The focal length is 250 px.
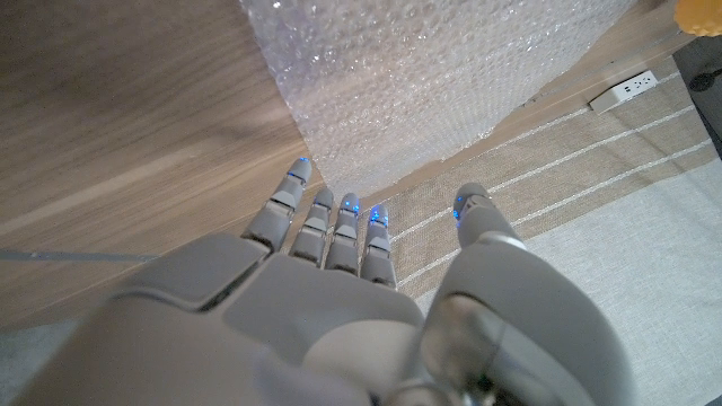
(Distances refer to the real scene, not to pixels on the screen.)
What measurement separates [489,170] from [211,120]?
2.495ft

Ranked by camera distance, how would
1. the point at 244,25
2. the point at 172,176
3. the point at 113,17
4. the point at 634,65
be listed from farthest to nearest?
the point at 634,65 > the point at 172,176 > the point at 244,25 > the point at 113,17

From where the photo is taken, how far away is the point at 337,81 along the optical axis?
0.628 ft

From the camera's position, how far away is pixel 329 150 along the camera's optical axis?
286mm

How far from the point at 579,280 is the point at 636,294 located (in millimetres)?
168

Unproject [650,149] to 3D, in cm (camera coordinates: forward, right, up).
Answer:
(78.8, 89.4, 18.2)

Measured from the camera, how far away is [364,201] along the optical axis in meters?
0.623

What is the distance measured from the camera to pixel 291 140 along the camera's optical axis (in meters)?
0.237

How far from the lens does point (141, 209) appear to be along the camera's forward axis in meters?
0.228

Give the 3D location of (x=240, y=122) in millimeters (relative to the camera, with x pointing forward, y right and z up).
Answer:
(186, -92, 61)

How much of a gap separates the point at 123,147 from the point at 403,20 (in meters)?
0.196

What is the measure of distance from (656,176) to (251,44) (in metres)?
1.151

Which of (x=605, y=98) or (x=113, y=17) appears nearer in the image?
(x=113, y=17)

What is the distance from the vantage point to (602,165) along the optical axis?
0.775 meters

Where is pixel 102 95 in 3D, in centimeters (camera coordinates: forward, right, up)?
(12.6, -13.2, 5.4)

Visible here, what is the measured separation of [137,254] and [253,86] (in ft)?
0.927

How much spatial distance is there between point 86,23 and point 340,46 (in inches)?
4.64

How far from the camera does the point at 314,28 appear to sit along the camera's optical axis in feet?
0.474

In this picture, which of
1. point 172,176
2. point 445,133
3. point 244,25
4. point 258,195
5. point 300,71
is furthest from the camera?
point 445,133

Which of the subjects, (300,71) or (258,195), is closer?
(300,71)

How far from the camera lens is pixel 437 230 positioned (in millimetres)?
726

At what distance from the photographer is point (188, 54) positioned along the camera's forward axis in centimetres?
12.7

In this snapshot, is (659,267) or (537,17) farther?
(659,267)
